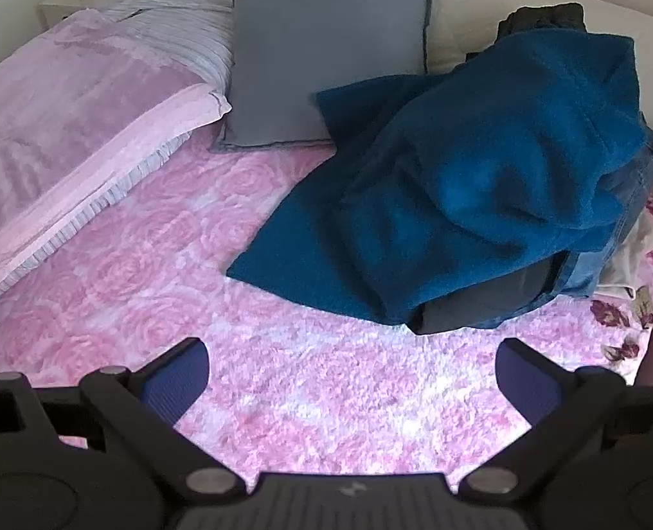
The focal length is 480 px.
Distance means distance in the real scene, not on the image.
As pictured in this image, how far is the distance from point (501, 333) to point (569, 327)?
0.306 ft

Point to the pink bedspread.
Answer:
[234, 332]

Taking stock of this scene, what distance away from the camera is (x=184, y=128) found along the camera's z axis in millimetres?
821

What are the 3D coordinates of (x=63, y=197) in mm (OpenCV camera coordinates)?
(-422, -101, 683)

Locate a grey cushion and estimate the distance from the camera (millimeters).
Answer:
(330, 49), 779 millimeters

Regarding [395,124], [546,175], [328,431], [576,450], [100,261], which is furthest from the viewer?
[100,261]

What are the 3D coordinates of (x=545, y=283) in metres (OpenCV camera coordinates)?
(0.271, 0.026, 0.555)

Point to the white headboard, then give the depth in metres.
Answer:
[641,32], 0.628 metres

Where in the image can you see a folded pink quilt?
(9,178)

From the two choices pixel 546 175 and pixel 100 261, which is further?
pixel 100 261

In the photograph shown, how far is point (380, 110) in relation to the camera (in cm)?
75.5

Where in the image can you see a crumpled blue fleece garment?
(491, 165)

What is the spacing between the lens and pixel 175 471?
6.7 centimetres

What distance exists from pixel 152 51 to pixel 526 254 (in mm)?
726

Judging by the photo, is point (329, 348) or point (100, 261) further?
point (100, 261)

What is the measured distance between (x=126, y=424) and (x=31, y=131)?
792 millimetres

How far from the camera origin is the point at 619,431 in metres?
0.08

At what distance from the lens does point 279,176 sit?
827mm

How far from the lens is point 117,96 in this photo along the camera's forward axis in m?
0.73

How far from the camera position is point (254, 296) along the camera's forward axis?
26.32 inches

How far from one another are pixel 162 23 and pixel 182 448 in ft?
3.76

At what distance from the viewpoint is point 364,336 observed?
0.61 metres
